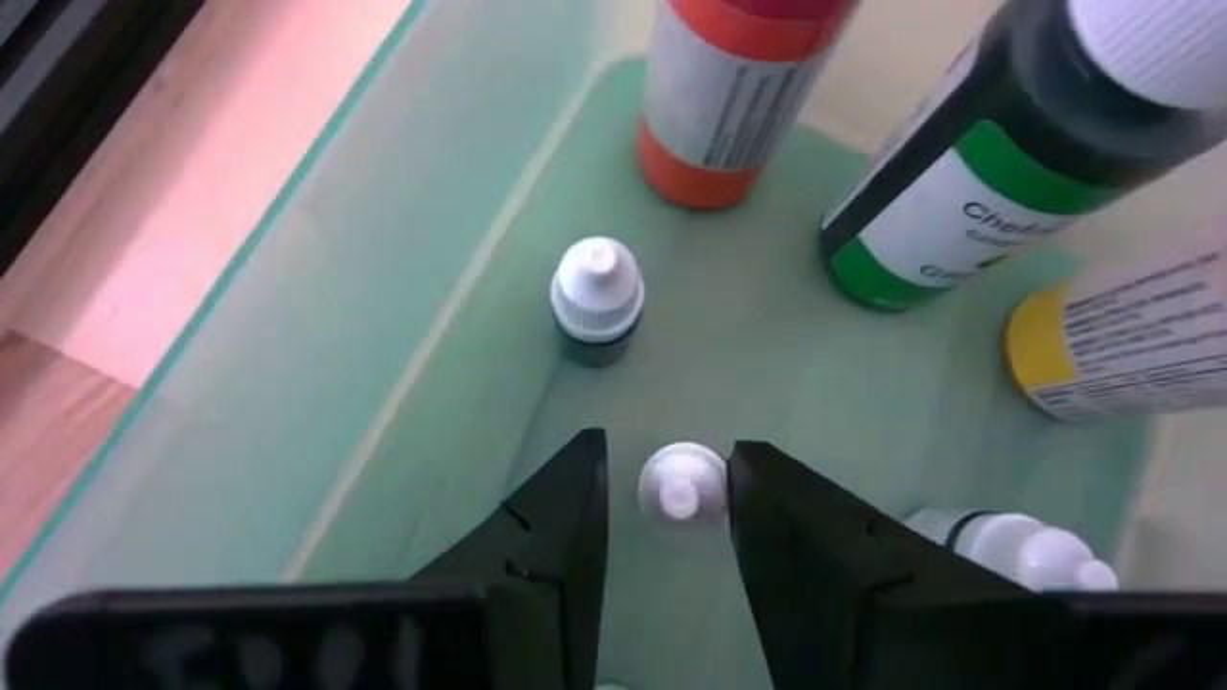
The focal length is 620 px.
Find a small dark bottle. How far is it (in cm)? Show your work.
Location: (599, 280)
Edge pixels: (551, 302), (643, 302)
Apparent size = 643 - 551 = 92 px
Physical size ≈ 1.7 cm
Distance from the camera = focal length * physical size / apparent size = 620 * 1.7 / 92 = 11.5 cm
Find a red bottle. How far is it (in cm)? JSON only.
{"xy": [739, 48], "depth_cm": 10.2}
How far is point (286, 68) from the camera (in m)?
0.16
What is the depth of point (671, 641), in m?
0.13
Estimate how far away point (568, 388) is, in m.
0.14
